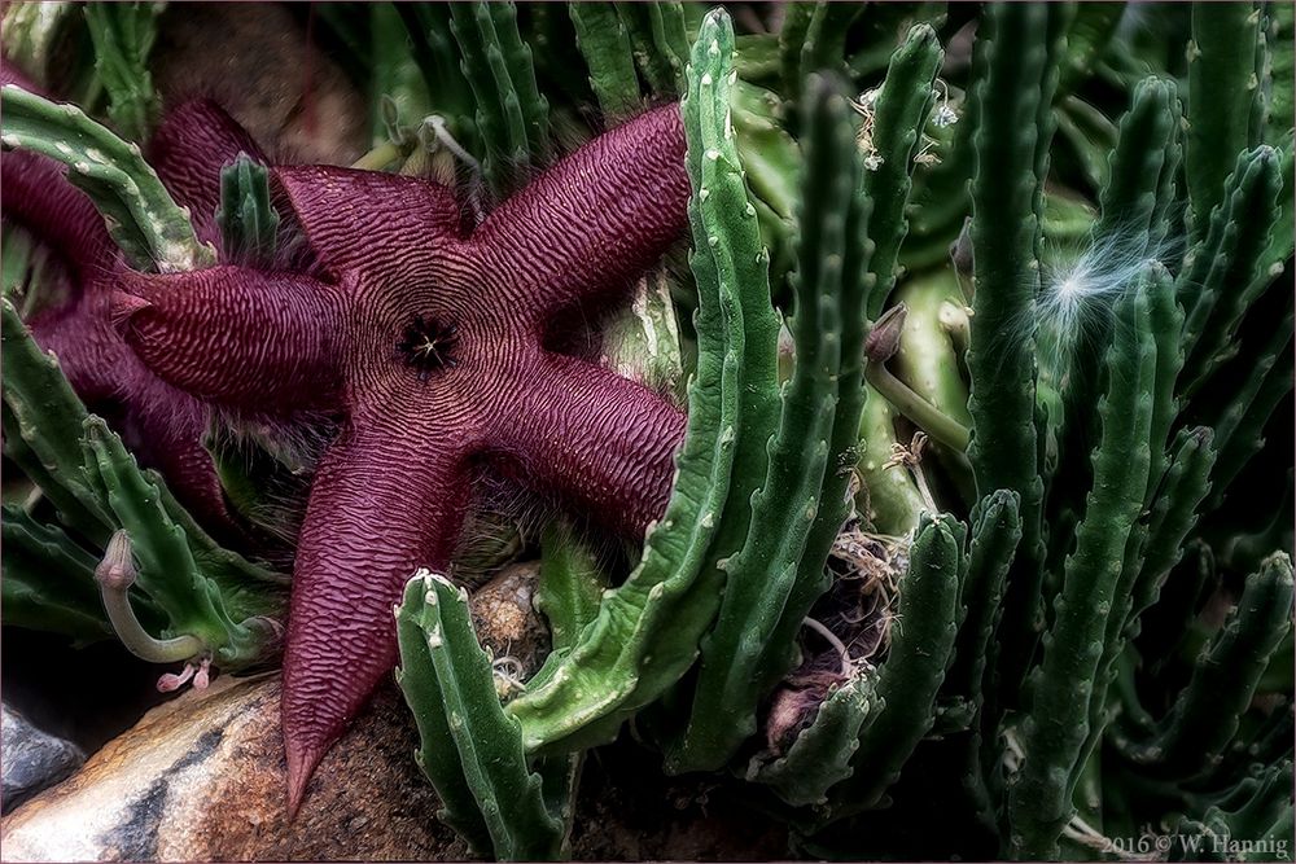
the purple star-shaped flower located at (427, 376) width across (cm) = 14.0
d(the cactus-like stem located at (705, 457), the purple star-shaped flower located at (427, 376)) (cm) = 6.2
